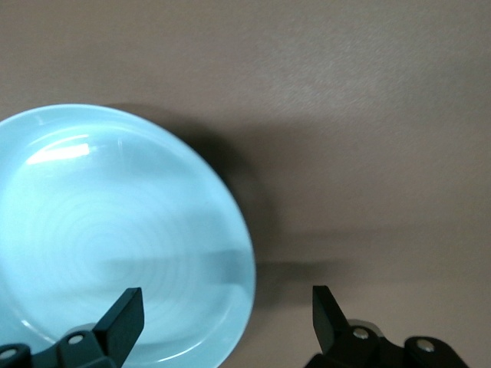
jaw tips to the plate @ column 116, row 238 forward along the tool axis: 2 centimetres
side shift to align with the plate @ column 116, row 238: left 7 centimetres
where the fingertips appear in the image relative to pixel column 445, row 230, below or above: below
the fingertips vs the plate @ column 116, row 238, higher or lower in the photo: lower
